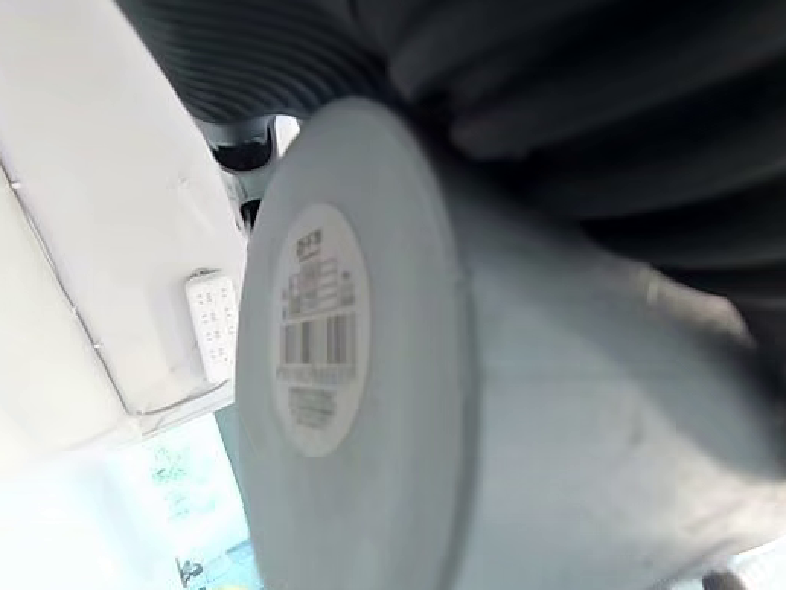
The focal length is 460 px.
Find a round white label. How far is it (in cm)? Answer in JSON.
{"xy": [322, 317], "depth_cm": 7.9}
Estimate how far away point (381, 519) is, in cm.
6.2
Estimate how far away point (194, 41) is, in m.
0.074
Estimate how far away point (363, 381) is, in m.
0.069
